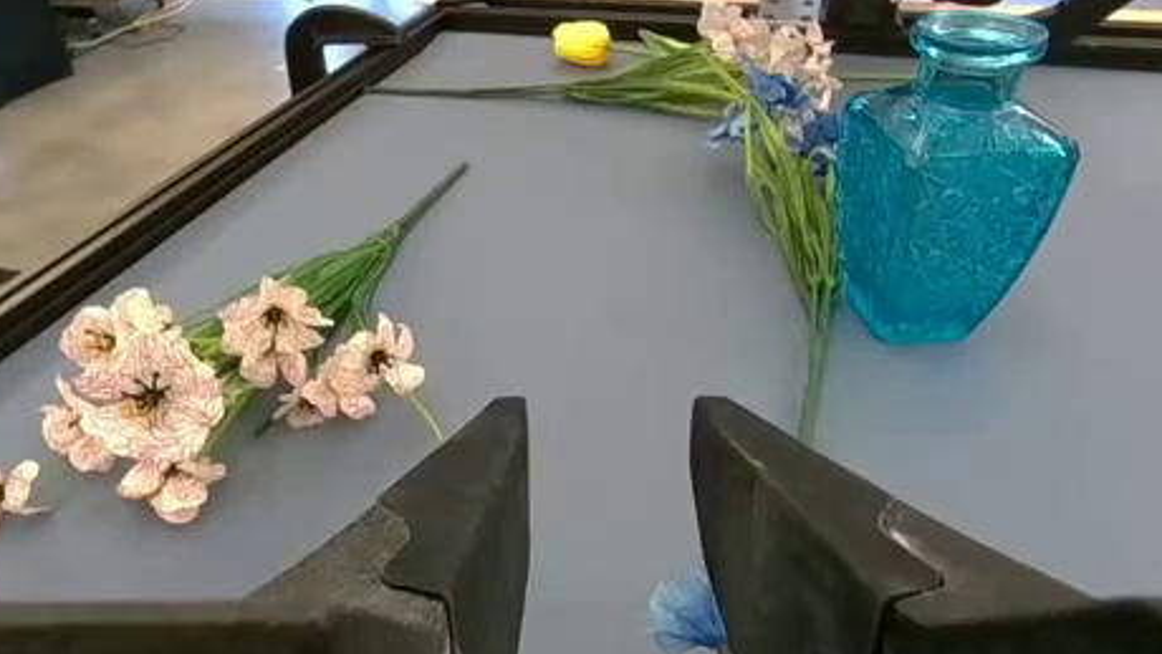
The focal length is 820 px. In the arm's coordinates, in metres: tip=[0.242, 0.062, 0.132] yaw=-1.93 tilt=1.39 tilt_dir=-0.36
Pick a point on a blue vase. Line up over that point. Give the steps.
Blue vase: pixel (956, 160)
Where the gripper would land: below the picture
Gap right in the picture ≈ 0.143 m
Gap up in the picture ≈ 0.197 m
Picture right, in the arm's axes = (cos(yaw), sin(yaw)) = (cos(-1.93), sin(-1.93)) = (-0.352, -0.936)
Picture up, in the arm's axes = (-sin(yaw), cos(yaw)) = (0.936, -0.352)
Move = gap right × picture right + gap up × picture up = 0.143 × (-0.352, -0.936) + 0.197 × (0.936, -0.352) = (0.134, -0.203) m
Target = tip + move = (0.242, 0.062) + (0.134, -0.203) = (0.376, -0.141) m
Length of the move = √(0.134² + (-0.203)²) = 0.243 m
Lined up to begin with (within 0.02 m)? 0.243 ≥ 0.02, so no
